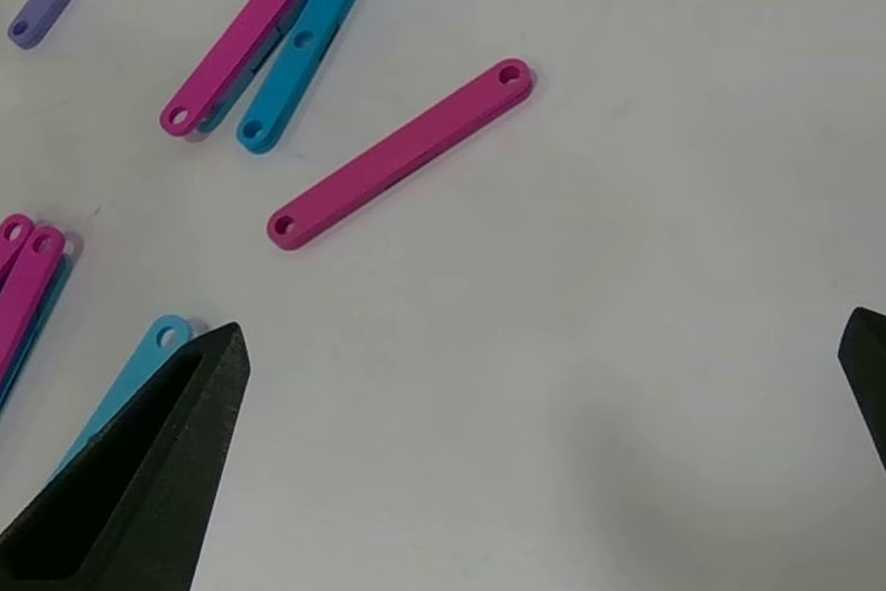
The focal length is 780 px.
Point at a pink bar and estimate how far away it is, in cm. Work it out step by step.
Pixel: (476, 103)
Edges: (272, 240), (529, 69)
Apparent size = sqrt((529 - 272)^2 + (240 - 69)^2) = 309 px
Actual size ≈ 12.7 cm
Depth = focal length * actual size / apparent size = 780 * 12.7 / 309 = 32.1 cm
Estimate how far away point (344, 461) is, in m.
0.289
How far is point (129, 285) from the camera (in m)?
0.344
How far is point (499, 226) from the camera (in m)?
0.307
